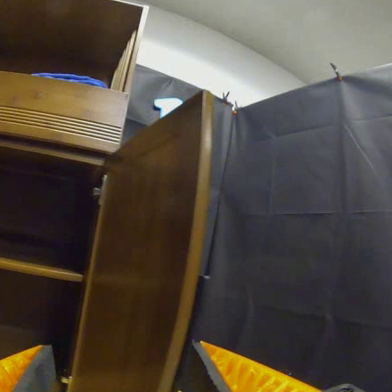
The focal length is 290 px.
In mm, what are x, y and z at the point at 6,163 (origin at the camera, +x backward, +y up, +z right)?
(-536, 94, -418)

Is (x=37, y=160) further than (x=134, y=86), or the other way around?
(x=134, y=86)

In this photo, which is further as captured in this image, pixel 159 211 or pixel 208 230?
pixel 208 230

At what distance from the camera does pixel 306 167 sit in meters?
0.993

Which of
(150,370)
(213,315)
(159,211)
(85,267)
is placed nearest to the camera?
(150,370)

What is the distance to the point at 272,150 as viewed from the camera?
1.148 metres

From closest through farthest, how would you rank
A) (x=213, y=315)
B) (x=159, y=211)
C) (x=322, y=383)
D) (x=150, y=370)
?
1. (x=150, y=370)
2. (x=159, y=211)
3. (x=322, y=383)
4. (x=213, y=315)

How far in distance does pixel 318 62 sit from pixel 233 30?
0.839 m

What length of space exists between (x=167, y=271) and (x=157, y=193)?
8.9 cm

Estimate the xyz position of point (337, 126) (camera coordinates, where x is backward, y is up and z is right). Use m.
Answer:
(-0.924, 0.287, 0.527)

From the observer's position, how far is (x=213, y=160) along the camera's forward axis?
1315mm

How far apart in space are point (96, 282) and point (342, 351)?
741mm

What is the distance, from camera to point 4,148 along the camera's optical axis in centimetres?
40.4

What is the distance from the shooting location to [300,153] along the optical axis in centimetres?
103.1

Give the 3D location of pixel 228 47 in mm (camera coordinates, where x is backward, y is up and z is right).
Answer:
(-2088, 1385, 355)

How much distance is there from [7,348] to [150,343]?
548 millimetres

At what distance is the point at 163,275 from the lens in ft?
0.724

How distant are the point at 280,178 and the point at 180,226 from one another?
36.41 inches

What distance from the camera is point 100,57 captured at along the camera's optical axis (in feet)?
2.694

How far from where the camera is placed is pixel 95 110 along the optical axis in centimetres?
46.7

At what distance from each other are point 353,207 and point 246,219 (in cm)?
45.7

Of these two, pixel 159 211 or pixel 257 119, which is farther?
pixel 257 119

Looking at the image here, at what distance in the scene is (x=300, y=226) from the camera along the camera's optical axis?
93.8cm
